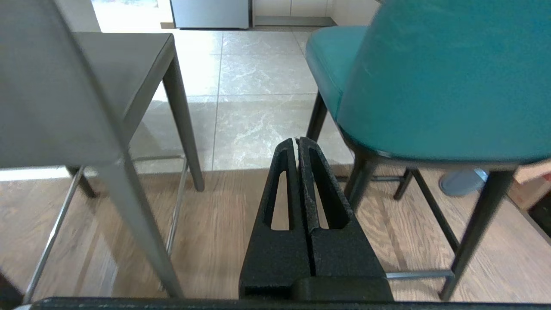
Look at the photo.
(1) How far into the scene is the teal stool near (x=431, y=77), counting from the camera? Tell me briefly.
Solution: Measured from the camera, the teal stool near (x=431, y=77) is 293 millimetres away.
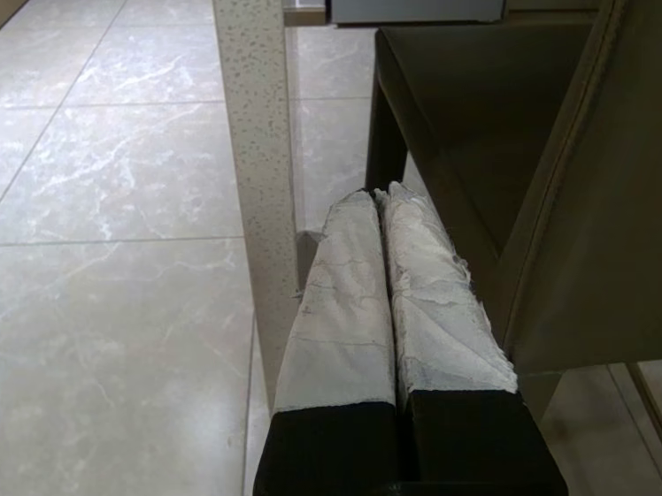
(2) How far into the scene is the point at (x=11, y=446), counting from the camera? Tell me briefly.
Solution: Measured from the camera, the point at (x=11, y=446) is 853 millimetres away.
